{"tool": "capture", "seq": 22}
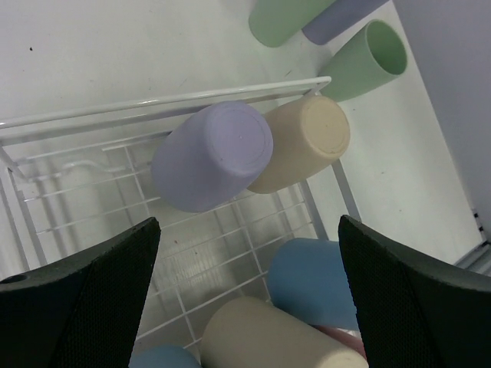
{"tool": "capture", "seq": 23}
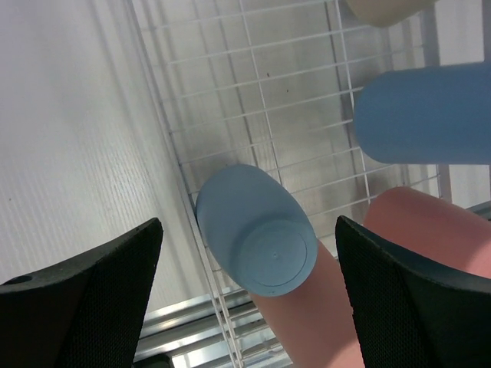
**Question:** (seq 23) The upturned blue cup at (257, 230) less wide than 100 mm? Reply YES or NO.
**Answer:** YES

